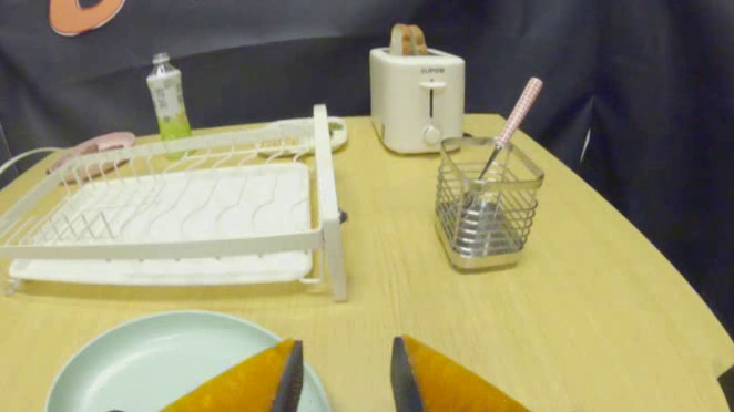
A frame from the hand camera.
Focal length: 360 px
[INFO] range offset the white toaster seen at column 416, row 96 behind the pale green plate seen at column 142, row 374 (m): 0.281
[INFO] measured depth of point column 140, row 378 (m): 0.182
[INFO] range to the wooden table seen at column 591, row 318 (m): 0.245
[INFO] range to the small bottle seen at column 169, row 96 (m): 0.493
